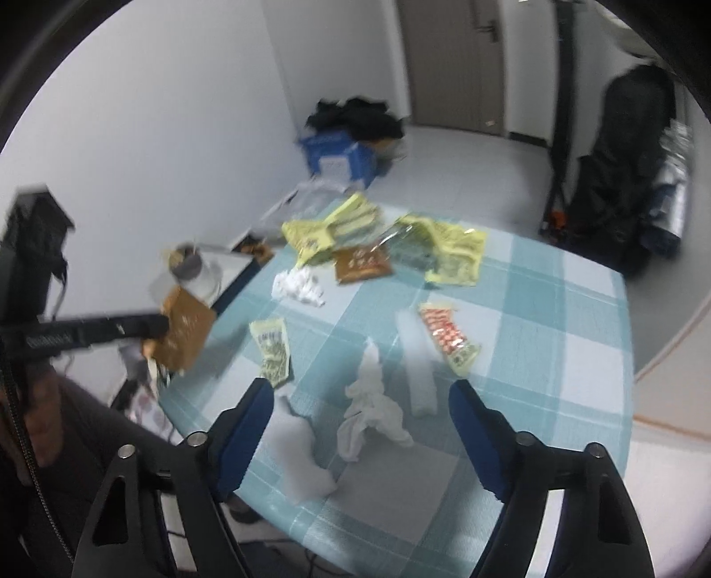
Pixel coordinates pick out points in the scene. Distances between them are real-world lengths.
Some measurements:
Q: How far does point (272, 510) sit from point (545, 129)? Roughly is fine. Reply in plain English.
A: Point (545, 129) and point (272, 510) sit about 105 in from each other.
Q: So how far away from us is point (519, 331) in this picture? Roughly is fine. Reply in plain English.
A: The distance between the lens and point (519, 331) is 9 in.
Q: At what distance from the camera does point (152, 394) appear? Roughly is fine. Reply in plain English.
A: Seen from the camera, point (152, 394) lies at a depth of 24 in.
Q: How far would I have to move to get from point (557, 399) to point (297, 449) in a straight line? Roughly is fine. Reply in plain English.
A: The 3D distance between point (557, 399) and point (297, 449) comes to 8 in.
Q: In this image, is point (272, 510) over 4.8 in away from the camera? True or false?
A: True.
